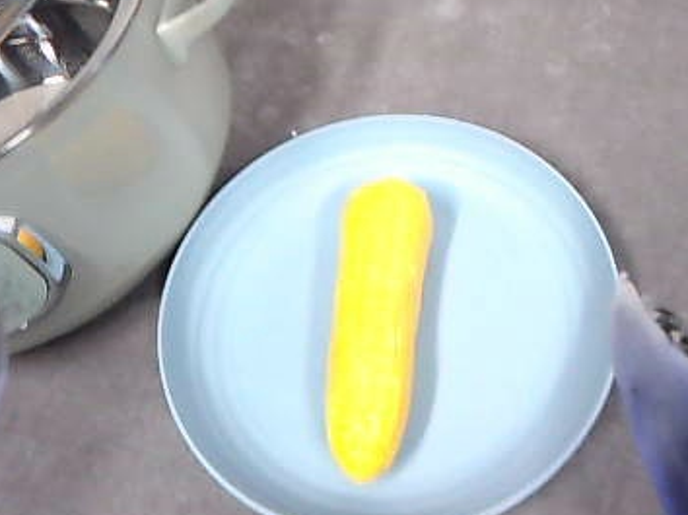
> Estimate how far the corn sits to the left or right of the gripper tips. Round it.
Right by 3 cm.
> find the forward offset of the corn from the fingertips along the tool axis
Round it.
Around 20 cm.
